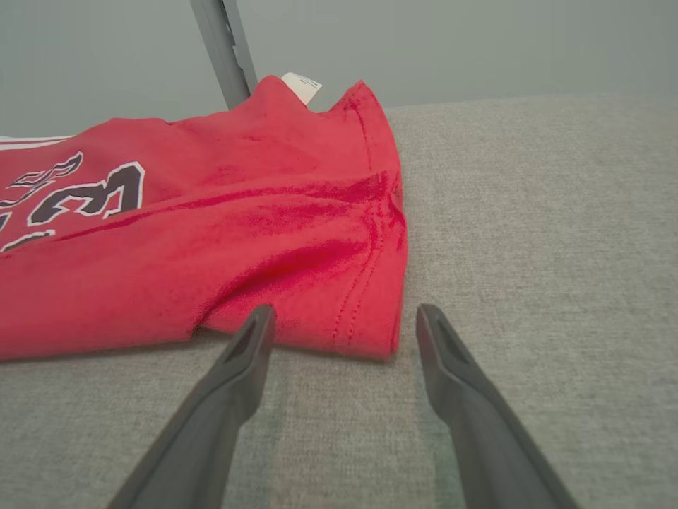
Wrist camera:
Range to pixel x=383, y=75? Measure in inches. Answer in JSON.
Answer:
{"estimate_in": 21.3}
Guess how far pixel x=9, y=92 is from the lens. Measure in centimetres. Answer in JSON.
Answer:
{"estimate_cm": 61.2}
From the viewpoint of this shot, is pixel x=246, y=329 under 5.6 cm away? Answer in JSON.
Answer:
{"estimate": false}
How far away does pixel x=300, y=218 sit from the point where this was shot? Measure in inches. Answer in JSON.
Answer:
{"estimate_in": 5.6}
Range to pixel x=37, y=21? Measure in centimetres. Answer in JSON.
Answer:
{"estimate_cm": 53.7}
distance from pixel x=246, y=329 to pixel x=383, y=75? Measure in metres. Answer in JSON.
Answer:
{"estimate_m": 0.540}
